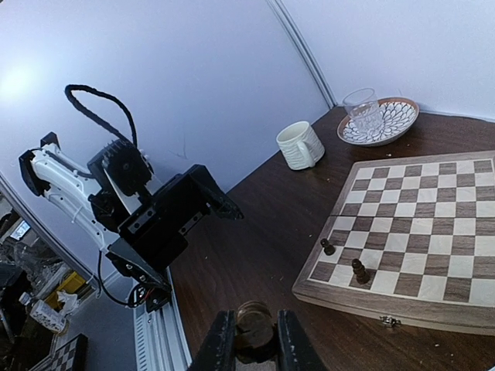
**What's the grasp width for the small cup at (302, 147)? In centimeters, please. No need to be exact.**
10 centimetres.

**The patterned plate — depth? In centimeters, please. No need to be exact.**
55 centimetres.

**Could you estimate how far the small cup at (302, 147) is from the camera? In centimeters, please. No need to be exact.**
57 centimetres.

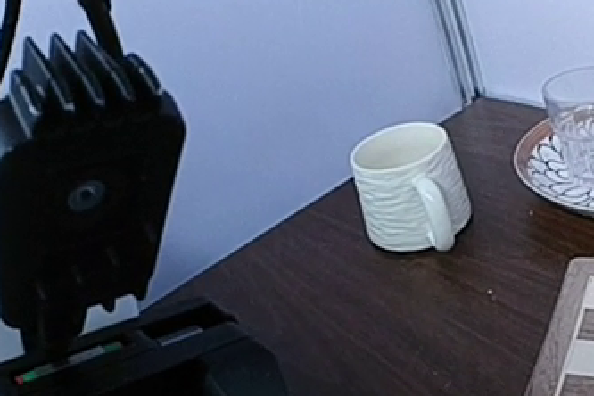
**What's the grasp width for the mug? In centimeters, please. No need to be exact.**
9 centimetres.

**The mug — depth? In centimeters, please. No need to be exact.**
49 centimetres.

